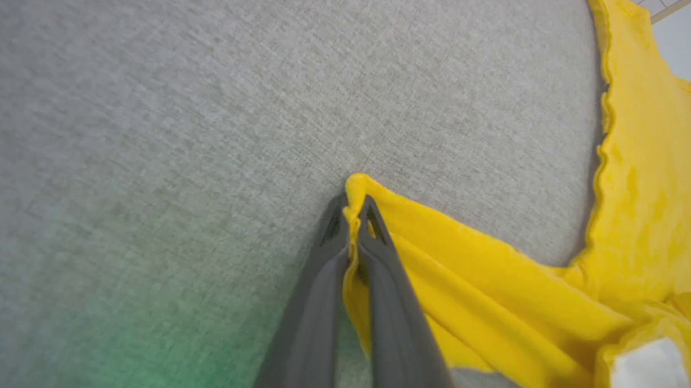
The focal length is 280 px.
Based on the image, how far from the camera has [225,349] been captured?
0.080 m

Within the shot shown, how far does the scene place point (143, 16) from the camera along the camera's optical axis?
0.259 feet

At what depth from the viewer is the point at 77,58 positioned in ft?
0.239

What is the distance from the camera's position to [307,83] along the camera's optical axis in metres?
0.093

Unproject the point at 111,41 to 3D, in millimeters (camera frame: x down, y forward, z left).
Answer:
(-45, 76, 69)

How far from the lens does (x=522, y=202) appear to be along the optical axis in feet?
0.386

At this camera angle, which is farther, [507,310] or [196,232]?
[507,310]

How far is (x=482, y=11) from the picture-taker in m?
0.124

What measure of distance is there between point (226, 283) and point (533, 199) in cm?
12.6

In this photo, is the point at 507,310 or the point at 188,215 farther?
the point at 507,310

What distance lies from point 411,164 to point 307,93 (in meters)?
0.046

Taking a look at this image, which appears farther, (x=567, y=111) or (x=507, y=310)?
(x=567, y=111)

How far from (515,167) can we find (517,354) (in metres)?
0.075

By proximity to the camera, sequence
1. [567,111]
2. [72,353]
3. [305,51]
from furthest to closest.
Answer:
[567,111] → [305,51] → [72,353]

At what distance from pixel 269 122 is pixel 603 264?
162mm

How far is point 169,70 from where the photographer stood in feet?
0.263

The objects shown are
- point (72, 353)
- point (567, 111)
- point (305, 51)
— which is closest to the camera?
point (72, 353)

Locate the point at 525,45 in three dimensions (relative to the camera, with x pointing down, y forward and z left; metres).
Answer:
(-0.073, 0.131, -0.088)

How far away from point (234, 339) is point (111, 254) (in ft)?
0.137

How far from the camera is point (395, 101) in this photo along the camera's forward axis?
0.103 metres

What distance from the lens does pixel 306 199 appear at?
0.296 ft

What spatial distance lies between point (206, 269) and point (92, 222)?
0.033 m

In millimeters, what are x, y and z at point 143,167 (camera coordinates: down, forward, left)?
(-8, 77, 58)
